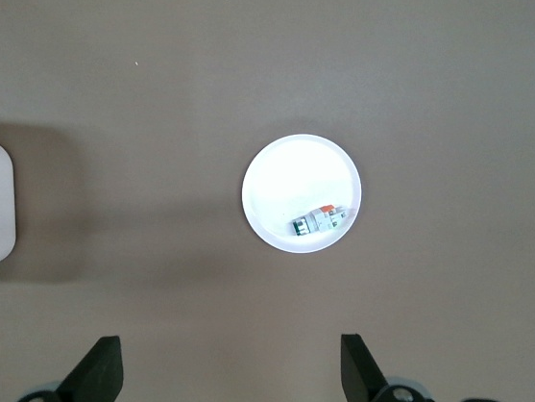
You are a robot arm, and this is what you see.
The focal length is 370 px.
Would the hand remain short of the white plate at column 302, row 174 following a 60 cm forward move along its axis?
No

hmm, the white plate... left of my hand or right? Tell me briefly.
That's right.

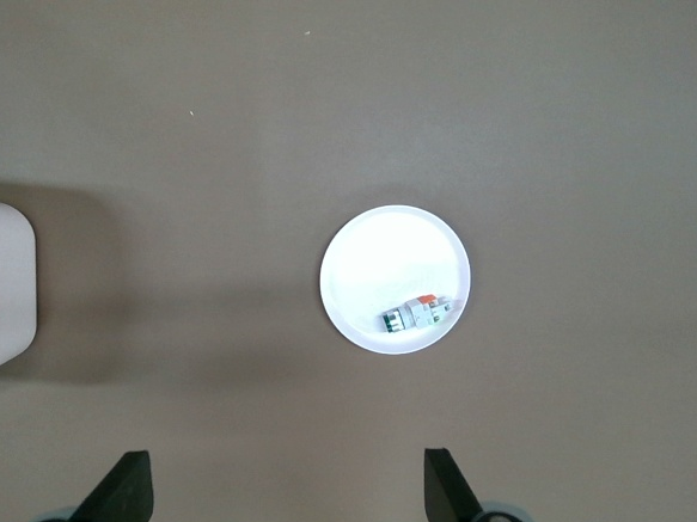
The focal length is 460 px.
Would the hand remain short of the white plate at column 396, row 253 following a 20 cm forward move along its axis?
Yes

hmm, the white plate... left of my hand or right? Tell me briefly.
That's right.

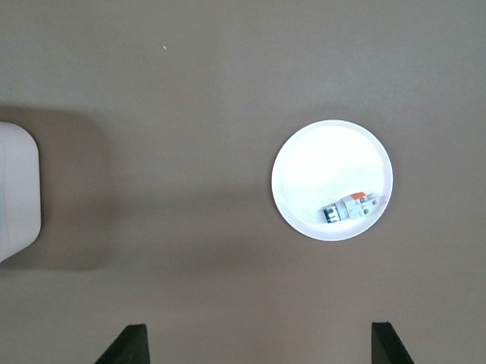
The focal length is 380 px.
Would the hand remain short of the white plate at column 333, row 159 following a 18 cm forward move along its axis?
Yes

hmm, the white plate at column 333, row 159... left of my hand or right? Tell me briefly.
That's right.

